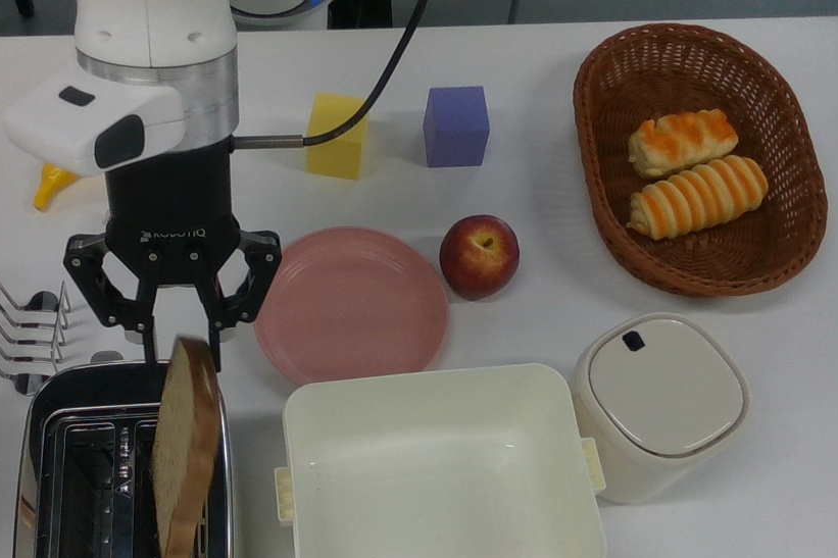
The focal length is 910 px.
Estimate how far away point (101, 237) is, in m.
0.571
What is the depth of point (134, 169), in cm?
51.1
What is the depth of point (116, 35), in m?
0.460
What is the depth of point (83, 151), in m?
0.452
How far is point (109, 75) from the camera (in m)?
0.473
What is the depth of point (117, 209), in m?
0.536
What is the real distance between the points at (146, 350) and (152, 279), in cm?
6.2
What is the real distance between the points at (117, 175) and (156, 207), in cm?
2.8
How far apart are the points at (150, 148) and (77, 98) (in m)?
0.044
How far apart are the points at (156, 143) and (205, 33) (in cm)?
6.2
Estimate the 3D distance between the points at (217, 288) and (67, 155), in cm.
16.1
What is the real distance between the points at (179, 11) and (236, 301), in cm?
20.6
